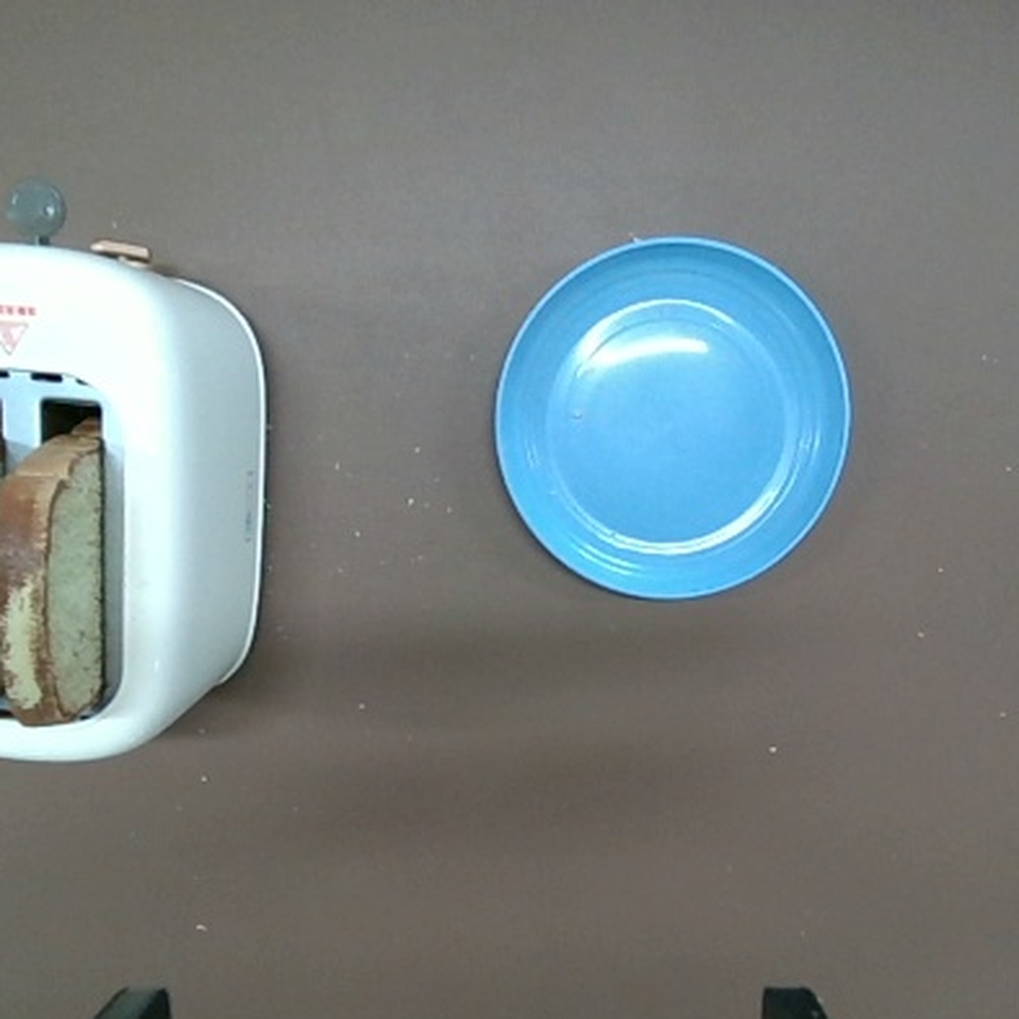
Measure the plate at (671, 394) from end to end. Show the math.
True span ≈ 19.6 cm
Edge pixels: (673, 239), (673, 596)
Span in pixels = 596 - 239 = 357 px
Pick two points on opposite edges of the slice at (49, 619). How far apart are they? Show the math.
True span ≈ 10.9 cm
Edge pixels: (48, 441), (51, 723)
Span in pixels = √((51 - 48)² + (723 - 441)²) = 282 px
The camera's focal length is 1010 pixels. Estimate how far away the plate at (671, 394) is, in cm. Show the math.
Depth = focal length × true span / span in pixels = 1010 × 19.6 / 357 = 55.5 cm
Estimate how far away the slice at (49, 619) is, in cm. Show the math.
Depth = focal length × true span / span in pixels = 1010 × 10.9 / 282 = 39.0 cm
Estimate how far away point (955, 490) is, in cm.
59.6
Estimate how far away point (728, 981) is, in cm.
66.0
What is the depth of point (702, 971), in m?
0.658
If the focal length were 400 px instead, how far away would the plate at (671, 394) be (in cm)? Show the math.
Depth = focal length × true span / span in pixels = 400 × 19.6 / 357 = 22.0 cm
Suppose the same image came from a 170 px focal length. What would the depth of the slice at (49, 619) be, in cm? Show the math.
Depth = focal length × true span / span in pixels = 170 × 10.9 / 282 = 6.6 cm
